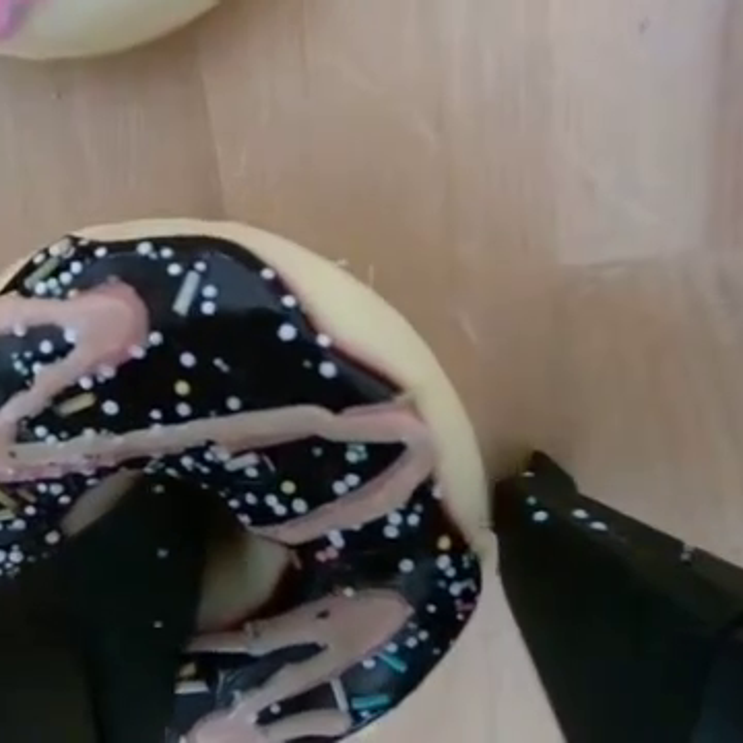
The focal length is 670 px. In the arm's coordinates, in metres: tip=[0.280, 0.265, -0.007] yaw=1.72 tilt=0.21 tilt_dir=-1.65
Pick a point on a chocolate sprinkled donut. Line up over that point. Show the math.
Chocolate sprinkled donut: at (145, 362)
Where the gripper would land: (346, 487)
Gap right in the picture ≈ -0.020 m
Gap up in the picture ≈ 0.029 m
Picture right, in the arm's axes = (cos(yaw), sin(yaw)) = (cos(1.72), sin(1.72)) = (-0.149, 0.989)
Picture up, in the arm's axes = (-sin(yaw), cos(yaw)) = (-0.989, -0.149)
Move = gap right × picture right + gap up × picture up = -0.020 × (-0.149, 0.989) + 0.029 × (-0.989, -0.149) = (-0.026, -0.024) m
Goal = tip + move = (0.280, 0.265) + (-0.026, -0.024) = (0.254, 0.241) m
Length of the move = √((-0.026)² + (-0.024)²) = 0.035 m
Lined up to begin with (within 0.02 m)? 0.035 ≥ 0.02, so no
